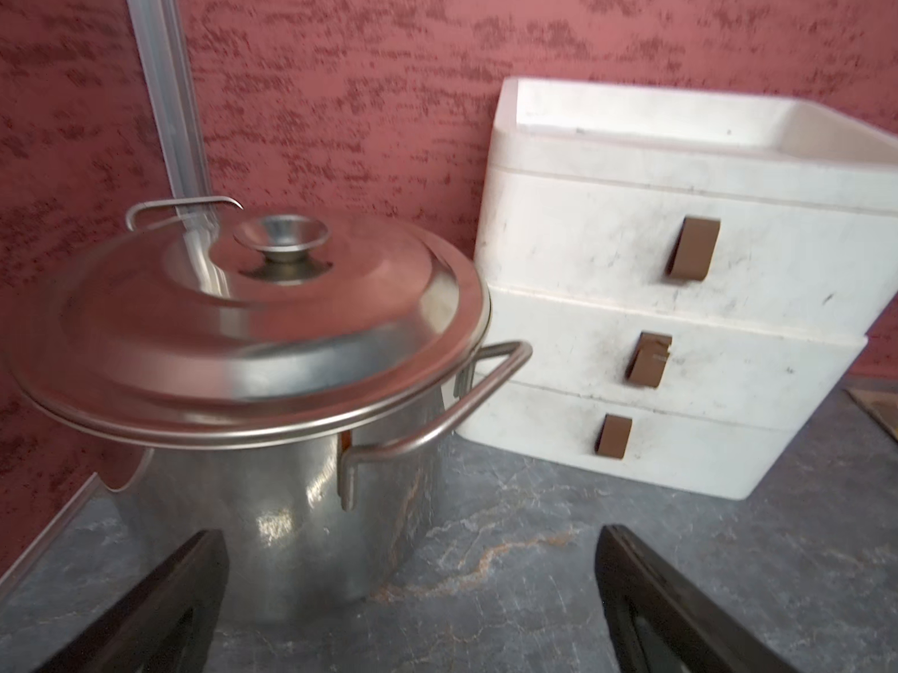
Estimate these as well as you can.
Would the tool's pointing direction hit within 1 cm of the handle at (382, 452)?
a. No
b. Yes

a

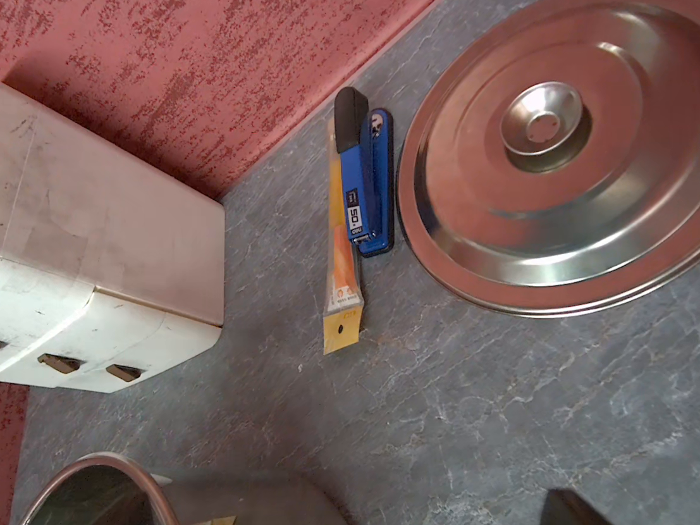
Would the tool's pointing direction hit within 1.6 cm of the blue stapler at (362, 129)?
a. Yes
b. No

b

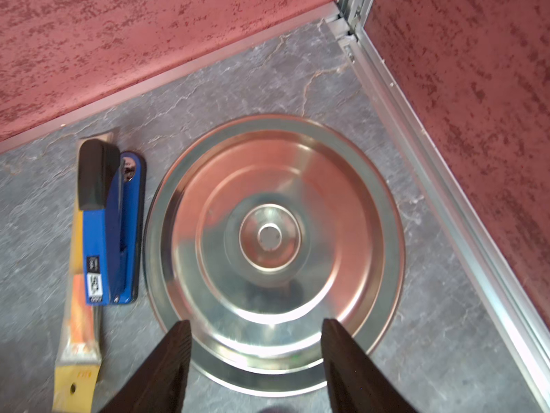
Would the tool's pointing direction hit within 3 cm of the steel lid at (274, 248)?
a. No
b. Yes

a

